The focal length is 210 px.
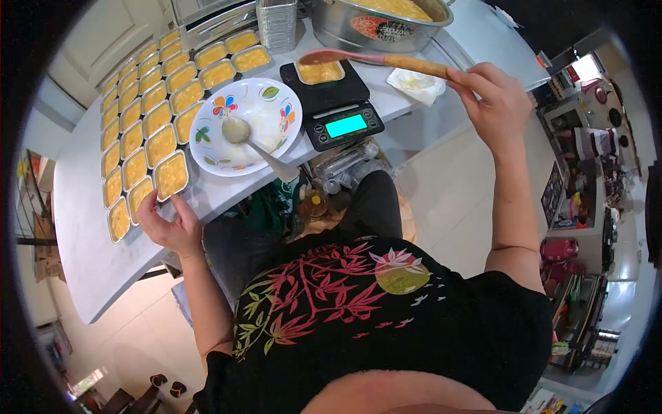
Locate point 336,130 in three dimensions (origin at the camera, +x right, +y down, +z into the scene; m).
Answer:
(-0.004, -0.135, 0.321)

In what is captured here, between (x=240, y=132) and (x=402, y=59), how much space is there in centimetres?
26.5

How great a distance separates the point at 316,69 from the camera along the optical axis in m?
0.290

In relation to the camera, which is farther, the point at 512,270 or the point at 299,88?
the point at 299,88

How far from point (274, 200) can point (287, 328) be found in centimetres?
68.7

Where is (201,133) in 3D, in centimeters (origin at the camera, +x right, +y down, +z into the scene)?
(-21.4, -12.7, 26.2)

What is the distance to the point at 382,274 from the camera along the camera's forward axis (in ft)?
0.744

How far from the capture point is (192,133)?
0.250 m

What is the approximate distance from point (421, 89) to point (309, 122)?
0.242m

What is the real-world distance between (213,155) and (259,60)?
0.225 m

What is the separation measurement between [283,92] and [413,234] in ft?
3.385

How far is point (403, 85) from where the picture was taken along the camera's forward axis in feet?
1.201

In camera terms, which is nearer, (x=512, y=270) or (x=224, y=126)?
(x=512, y=270)

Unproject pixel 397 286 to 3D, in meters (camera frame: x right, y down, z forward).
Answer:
(0.062, 0.075, 0.209)

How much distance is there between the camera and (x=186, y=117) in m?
0.276

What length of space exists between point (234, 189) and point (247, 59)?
0.275 m

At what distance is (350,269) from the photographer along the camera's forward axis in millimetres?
242

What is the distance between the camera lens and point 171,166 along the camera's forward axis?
26.7cm

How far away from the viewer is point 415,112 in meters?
0.594

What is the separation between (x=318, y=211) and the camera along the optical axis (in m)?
0.875
